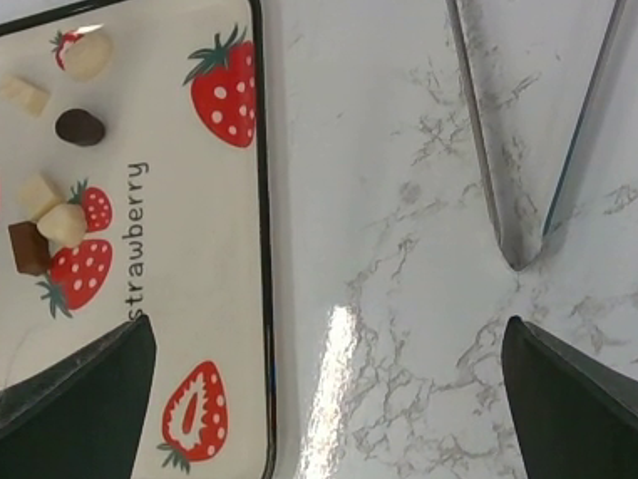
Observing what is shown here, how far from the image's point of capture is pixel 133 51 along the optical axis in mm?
466

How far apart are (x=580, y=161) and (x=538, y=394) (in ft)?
0.843

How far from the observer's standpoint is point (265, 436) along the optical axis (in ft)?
1.253

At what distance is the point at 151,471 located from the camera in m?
0.406

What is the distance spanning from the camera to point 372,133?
1.296 feet

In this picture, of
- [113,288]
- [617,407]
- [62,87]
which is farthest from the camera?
[62,87]

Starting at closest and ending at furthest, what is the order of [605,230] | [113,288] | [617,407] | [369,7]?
[617,407]
[605,230]
[369,7]
[113,288]

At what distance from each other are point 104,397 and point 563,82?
32.0cm

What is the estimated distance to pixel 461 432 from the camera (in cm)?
34.8

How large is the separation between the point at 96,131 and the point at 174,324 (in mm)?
144

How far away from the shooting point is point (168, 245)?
0.429 m

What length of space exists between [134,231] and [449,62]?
0.230m

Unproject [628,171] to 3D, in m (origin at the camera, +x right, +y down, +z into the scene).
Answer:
(0.163, -0.036, 0.340)

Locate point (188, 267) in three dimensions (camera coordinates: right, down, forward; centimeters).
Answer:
(-8.3, 1.8, 42.1)

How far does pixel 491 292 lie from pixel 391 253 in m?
0.061

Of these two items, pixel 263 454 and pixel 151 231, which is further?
pixel 151 231

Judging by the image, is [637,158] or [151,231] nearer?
[637,158]

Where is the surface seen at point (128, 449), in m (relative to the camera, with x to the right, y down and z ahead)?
(-0.038, 0.042, 0.131)

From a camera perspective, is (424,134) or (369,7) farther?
(369,7)

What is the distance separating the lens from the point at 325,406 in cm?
37.7

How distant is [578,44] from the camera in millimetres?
361

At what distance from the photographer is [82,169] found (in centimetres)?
46.5

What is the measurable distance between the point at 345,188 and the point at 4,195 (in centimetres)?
26.6
